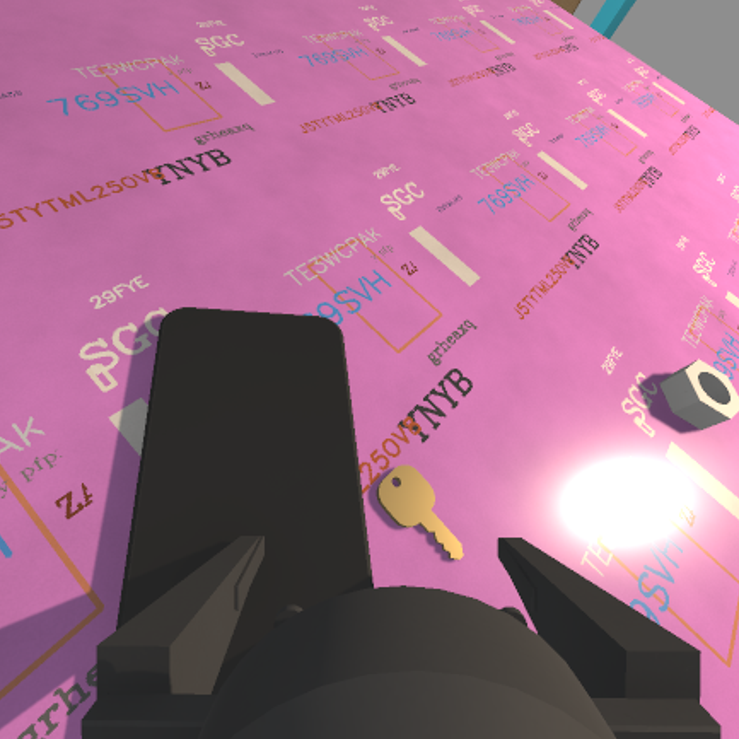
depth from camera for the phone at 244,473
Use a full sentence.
The distance between the lens and the phone at 244,473 is 14.9 centimeters.

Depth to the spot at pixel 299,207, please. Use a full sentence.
The estimated depth of the spot at pixel 299,207 from the camera is 23.5 centimeters.

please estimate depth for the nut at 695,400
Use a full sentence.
From the lens, the nut at 695,400 is about 23.3 centimeters away.

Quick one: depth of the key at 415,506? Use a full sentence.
Relative to the camera, the key at 415,506 sits at a depth of 16.8 centimeters.

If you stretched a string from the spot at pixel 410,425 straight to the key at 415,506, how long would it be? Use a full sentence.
Between the spot at pixel 410,425 and the key at 415,506, the distance is 3.5 centimeters.

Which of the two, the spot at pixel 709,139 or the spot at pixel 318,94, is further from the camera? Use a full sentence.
Of the spot at pixel 709,139 and the spot at pixel 318,94, the one with the larger depth is the spot at pixel 709,139.

